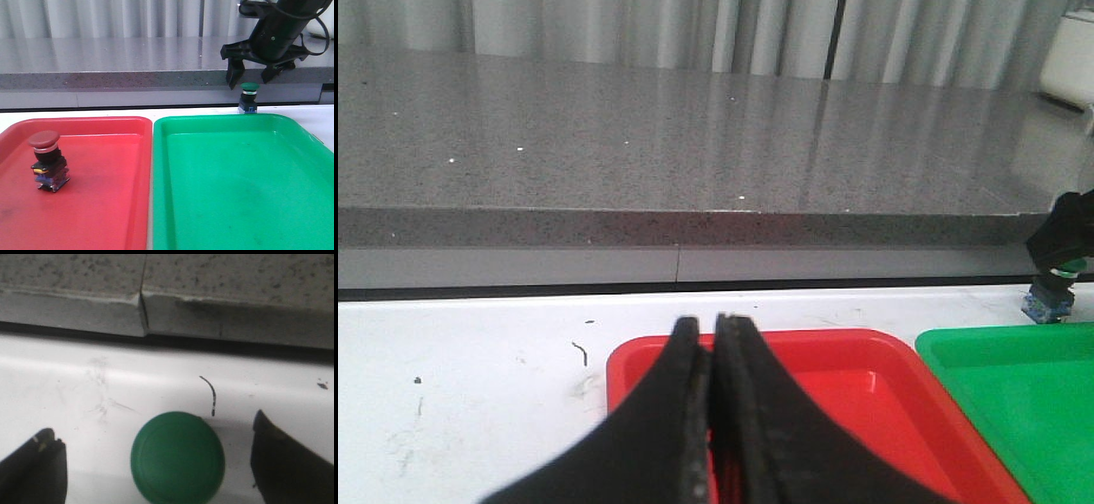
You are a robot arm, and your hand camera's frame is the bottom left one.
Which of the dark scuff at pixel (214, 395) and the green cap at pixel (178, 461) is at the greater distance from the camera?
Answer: The dark scuff is further.
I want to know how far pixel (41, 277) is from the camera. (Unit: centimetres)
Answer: The depth is 13.6cm.
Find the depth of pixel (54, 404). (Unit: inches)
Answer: Pixel (54, 404) sits about 8.6in away.
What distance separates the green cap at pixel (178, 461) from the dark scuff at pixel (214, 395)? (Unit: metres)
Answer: Straight line: 0.093m.
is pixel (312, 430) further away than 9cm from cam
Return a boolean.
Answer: True
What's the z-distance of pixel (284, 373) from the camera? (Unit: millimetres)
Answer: About 222mm.
